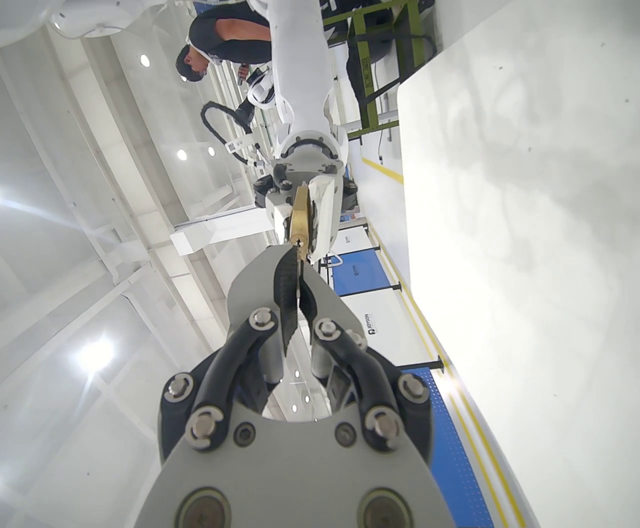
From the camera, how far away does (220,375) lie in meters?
0.07

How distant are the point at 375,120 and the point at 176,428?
6.107ft

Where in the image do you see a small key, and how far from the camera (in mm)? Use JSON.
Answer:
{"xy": [300, 265], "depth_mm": 126}

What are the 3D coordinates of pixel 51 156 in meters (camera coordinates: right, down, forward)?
(-2.686, -1.183, 2.328)

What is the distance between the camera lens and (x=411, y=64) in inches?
54.63

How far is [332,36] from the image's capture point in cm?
166.4

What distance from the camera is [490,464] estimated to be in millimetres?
1532

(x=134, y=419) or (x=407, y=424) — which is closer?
(x=407, y=424)

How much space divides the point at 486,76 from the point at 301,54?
22.5 centimetres

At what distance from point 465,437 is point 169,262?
3.99 meters

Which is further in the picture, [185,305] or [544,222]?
[185,305]

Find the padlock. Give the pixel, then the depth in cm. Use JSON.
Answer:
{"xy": [300, 219], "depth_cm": 15.2}

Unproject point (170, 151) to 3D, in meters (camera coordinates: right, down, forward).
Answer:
(-2.284, -1.999, 4.038)

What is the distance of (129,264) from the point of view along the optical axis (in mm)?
3023

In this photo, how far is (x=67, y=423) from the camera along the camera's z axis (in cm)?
202.4

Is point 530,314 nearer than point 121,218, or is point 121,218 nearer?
point 530,314

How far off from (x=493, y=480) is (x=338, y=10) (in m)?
3.18

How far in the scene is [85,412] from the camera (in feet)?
7.20

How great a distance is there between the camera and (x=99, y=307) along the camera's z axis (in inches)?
97.37
